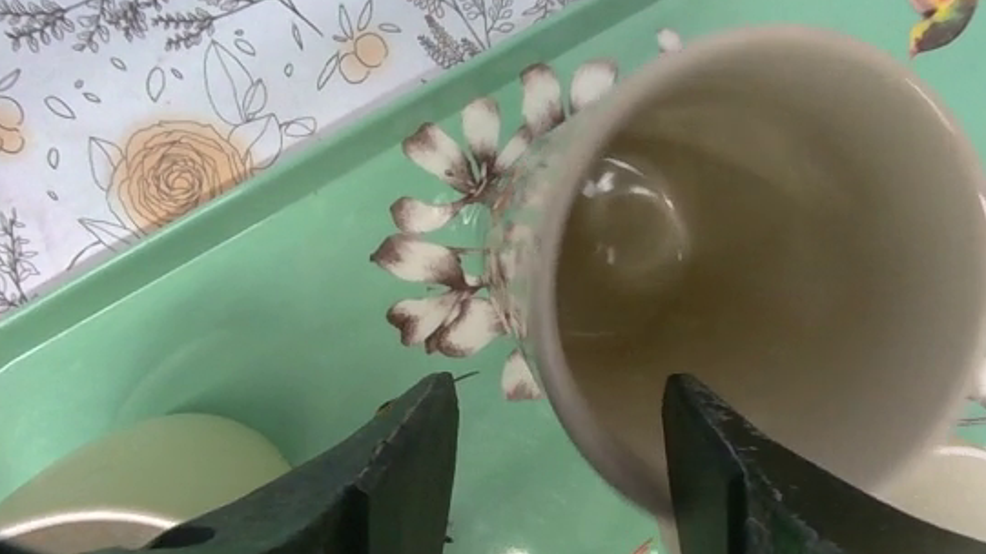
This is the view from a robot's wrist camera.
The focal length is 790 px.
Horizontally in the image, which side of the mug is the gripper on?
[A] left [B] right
[A]
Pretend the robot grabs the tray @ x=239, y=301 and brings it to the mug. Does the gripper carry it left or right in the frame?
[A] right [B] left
[A]
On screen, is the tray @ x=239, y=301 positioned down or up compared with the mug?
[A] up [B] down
[B]
